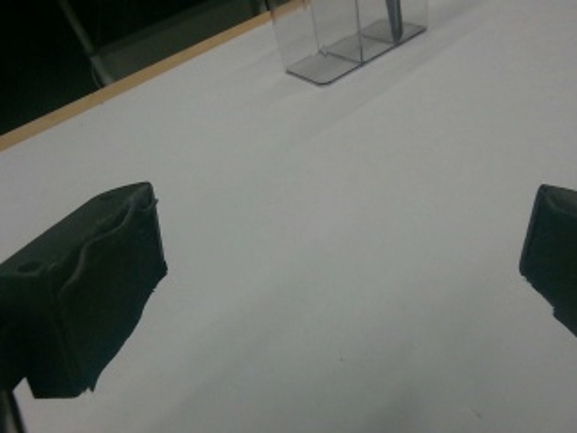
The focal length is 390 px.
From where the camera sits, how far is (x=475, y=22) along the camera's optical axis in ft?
1.119

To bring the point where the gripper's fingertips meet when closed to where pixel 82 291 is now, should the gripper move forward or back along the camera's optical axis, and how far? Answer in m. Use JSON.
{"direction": "back", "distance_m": 0.042}

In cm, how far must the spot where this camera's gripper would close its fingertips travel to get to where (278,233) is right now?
9.8

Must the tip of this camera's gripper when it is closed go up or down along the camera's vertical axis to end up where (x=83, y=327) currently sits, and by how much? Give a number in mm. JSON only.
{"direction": "down", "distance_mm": 17}

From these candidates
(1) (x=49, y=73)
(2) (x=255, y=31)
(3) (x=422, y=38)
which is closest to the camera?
(3) (x=422, y=38)

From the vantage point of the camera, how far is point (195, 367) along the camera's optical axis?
0.162 metres

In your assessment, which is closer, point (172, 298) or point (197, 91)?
point (172, 298)

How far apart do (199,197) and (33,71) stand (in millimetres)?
1549

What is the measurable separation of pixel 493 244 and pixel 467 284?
2.5cm

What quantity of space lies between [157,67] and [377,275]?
424 millimetres

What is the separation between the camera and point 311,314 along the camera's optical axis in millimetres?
166

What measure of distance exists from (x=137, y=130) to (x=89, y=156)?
4.2 cm

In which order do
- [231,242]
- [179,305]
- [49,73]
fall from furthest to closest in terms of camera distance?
[49,73] > [231,242] > [179,305]

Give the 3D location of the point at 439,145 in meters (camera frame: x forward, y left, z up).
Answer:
(0.228, -0.090, 0.043)

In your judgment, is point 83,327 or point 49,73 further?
point 49,73

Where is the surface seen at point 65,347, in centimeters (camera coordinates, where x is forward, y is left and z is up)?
(6.7, 3.7, -2.2)

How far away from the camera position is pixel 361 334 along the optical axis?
0.154 meters

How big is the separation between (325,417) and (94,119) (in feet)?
1.114

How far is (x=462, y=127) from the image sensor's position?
235 millimetres

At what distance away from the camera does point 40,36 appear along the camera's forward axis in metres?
1.403

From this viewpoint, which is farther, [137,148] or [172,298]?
[137,148]

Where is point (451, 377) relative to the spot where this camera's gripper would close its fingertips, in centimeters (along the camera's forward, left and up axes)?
(2.4, -4.1, -5.5)

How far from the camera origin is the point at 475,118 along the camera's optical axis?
0.240m

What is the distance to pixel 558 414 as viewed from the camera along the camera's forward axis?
119 mm

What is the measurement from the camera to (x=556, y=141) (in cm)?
20.7

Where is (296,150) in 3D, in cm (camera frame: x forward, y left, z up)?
(25.8, -0.6, 4.3)

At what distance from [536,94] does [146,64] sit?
5.624 ft
